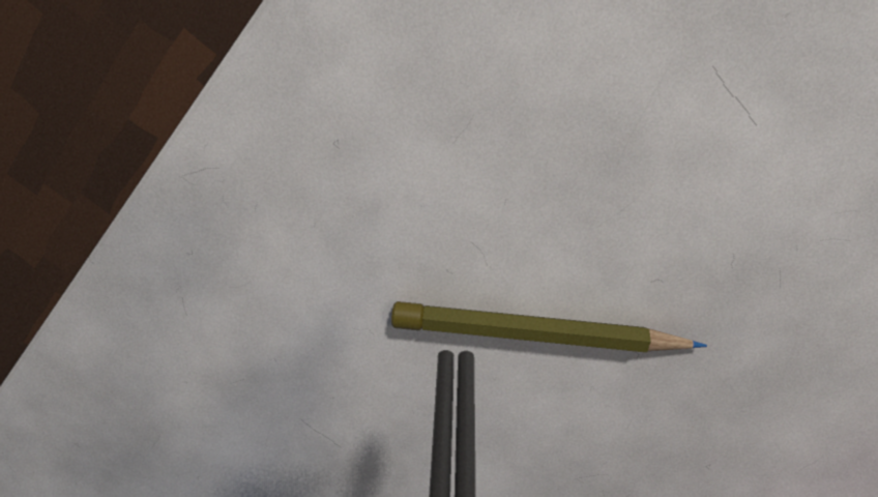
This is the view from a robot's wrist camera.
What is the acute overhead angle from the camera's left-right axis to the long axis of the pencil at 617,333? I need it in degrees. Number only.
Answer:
4
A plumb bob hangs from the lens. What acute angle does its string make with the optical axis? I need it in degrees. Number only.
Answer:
29
